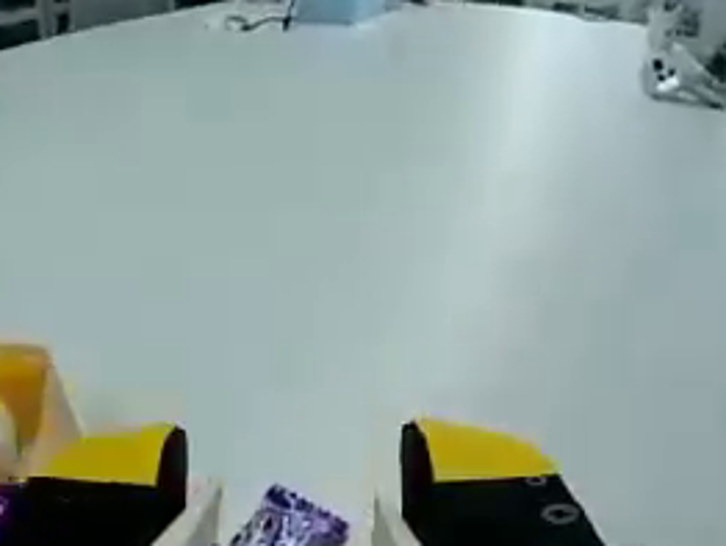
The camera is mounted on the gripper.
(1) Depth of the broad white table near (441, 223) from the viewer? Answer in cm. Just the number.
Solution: 34.7
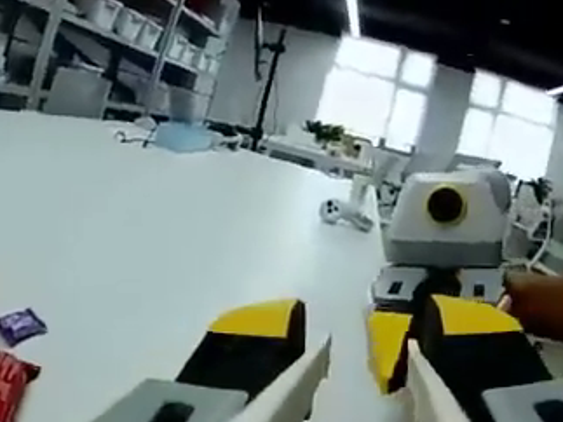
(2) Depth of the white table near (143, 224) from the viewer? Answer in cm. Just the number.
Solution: 53.5
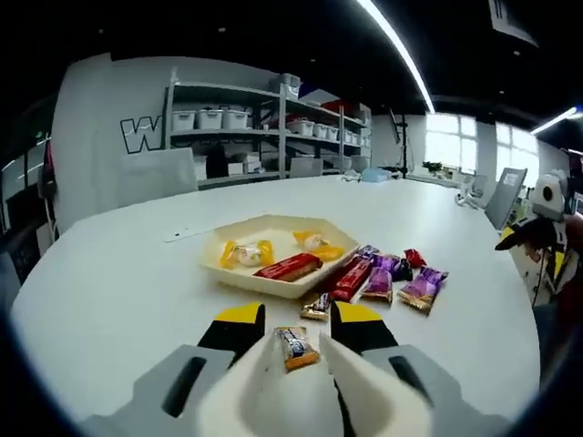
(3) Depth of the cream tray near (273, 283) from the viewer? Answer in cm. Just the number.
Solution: 16.2
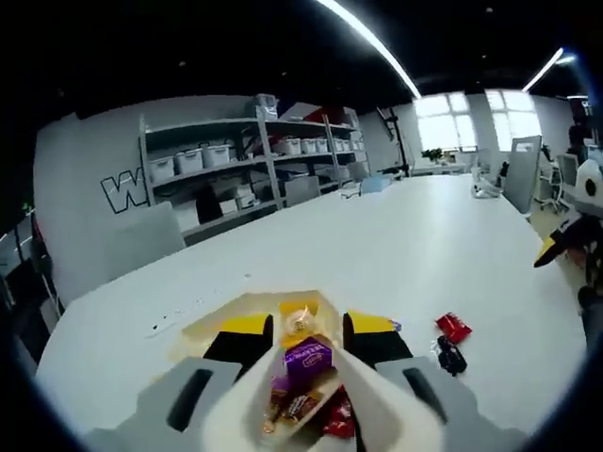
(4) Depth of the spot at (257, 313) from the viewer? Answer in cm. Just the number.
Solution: 25.2
